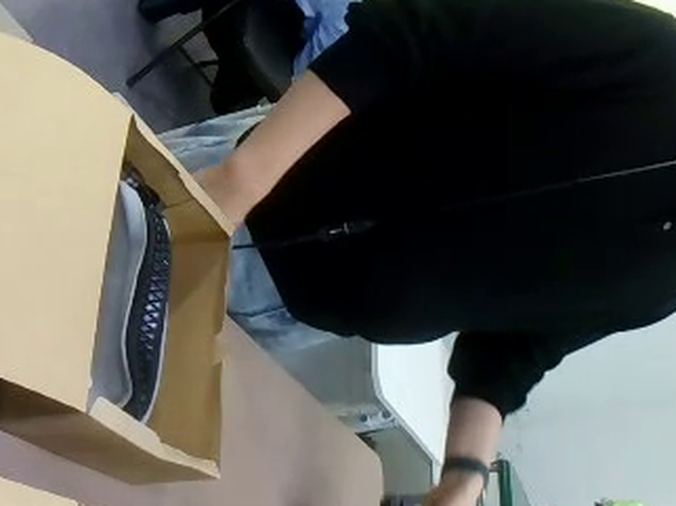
What distance separates the grey pouch at 122,284 from the camera?
approx. 551 millimetres

From the camera, how far is point 660,446?
approx. 3635 millimetres

Is point 85,341 at less than 700 millimetres from the camera?
yes

